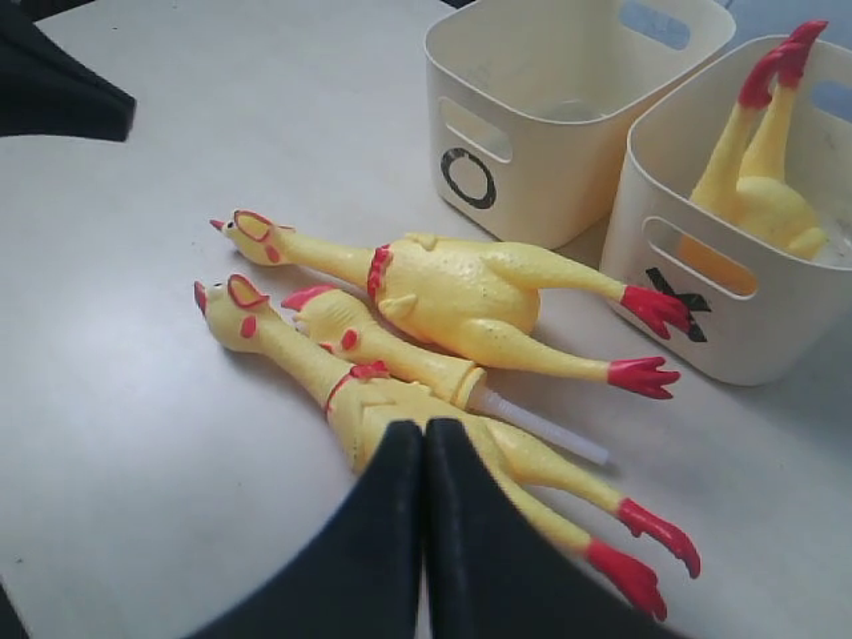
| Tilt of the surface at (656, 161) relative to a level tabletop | 87 deg |
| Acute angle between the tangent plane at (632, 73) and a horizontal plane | 87 deg |
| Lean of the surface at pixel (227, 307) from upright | 49 deg |
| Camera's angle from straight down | 38 deg |
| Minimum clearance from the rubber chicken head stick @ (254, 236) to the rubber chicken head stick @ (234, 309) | 0.05 metres |
